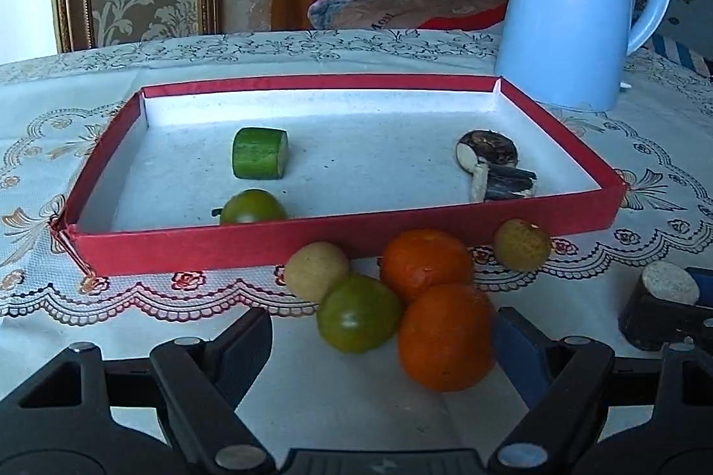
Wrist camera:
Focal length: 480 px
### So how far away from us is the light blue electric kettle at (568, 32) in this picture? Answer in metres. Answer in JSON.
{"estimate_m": 0.453}

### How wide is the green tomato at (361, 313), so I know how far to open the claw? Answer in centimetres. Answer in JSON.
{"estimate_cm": 3.4}

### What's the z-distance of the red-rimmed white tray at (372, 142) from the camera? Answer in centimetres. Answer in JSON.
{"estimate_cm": 36.3}

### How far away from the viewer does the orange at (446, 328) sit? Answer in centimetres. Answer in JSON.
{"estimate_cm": 17.1}

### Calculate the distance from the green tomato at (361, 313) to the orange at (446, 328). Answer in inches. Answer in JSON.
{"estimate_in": 1.4}

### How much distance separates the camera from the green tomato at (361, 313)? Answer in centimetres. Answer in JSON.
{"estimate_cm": 18.9}

